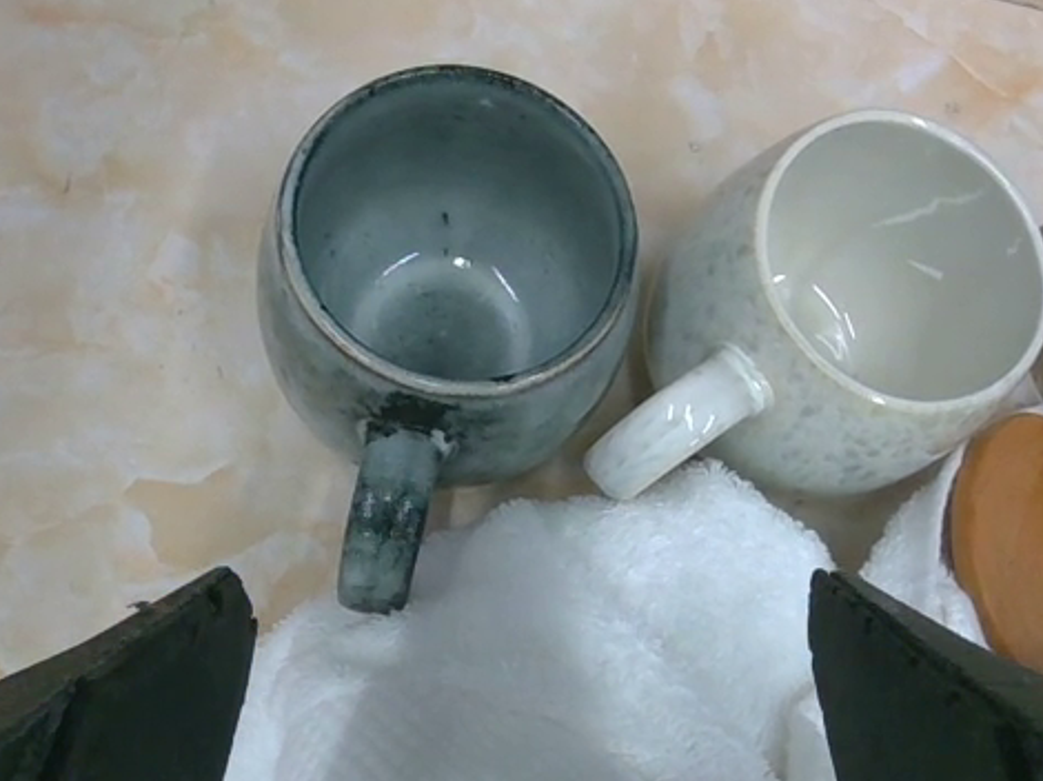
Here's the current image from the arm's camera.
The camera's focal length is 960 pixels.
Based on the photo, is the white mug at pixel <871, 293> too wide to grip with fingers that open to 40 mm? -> Yep
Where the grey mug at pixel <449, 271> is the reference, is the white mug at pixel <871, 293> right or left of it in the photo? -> right
